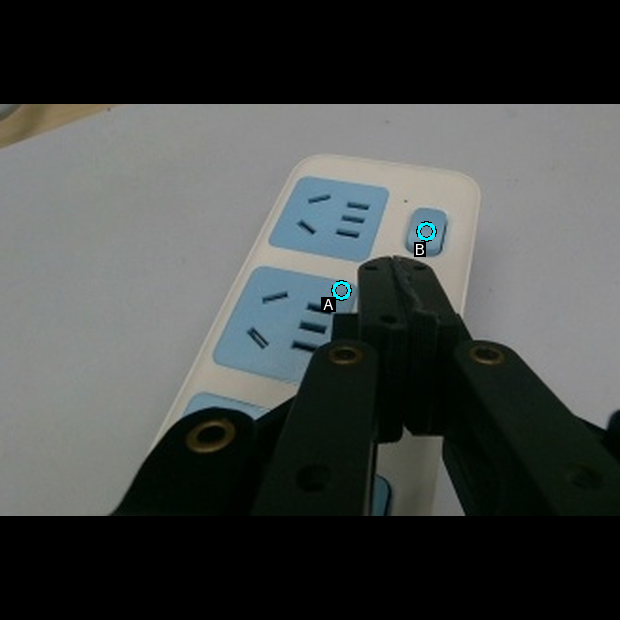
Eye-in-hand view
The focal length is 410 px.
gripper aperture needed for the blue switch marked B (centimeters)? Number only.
1.1
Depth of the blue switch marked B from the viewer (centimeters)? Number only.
13.0
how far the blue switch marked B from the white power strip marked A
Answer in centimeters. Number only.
3.3
